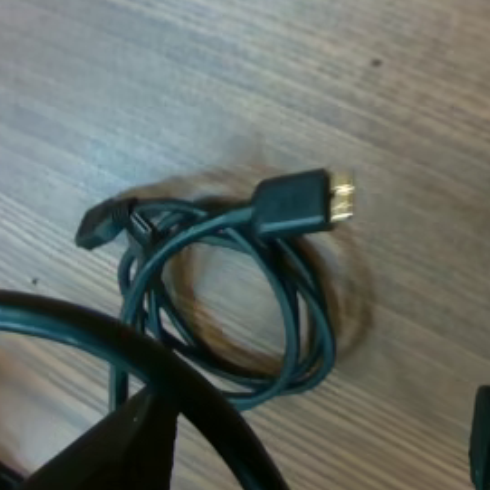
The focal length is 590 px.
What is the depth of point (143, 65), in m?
0.246
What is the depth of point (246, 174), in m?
0.247
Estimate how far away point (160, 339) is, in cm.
28.4
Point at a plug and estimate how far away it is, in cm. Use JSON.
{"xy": [299, 201], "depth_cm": 22.8}
